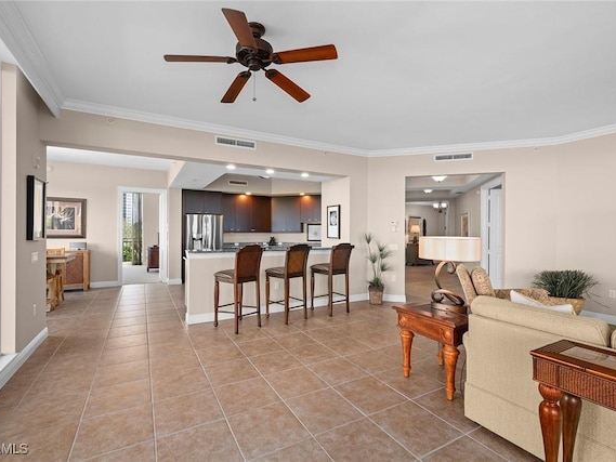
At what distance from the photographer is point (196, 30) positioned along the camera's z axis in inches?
86.3

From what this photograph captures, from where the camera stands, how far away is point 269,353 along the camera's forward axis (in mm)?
3122

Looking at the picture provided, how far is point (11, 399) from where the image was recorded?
2180mm

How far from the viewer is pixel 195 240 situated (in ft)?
23.9

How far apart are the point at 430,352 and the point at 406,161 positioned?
333 cm

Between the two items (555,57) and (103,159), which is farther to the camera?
(103,159)

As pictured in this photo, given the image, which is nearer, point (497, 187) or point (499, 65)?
point (499, 65)

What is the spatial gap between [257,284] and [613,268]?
4.83 metres

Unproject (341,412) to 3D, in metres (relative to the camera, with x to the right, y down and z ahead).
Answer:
(0.23, 1.26, 2.11)

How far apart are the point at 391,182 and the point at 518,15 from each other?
135 inches

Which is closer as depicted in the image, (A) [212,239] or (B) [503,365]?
(B) [503,365]

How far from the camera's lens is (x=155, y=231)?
1099cm

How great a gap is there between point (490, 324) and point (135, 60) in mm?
3325

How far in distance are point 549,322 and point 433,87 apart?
243cm

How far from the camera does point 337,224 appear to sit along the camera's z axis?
5.67m

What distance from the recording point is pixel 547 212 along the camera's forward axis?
481cm

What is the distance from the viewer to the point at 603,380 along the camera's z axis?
1170mm

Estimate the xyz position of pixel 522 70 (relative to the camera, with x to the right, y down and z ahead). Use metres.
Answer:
(1.93, -1.45, 2.81)

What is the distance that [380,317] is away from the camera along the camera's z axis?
444cm

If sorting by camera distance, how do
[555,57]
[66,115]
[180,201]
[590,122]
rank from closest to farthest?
[555,57], [66,115], [590,122], [180,201]

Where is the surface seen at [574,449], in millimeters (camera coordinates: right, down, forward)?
(1260, 1038, 1479)

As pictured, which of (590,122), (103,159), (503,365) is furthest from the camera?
(103,159)

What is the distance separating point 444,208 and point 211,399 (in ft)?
38.0
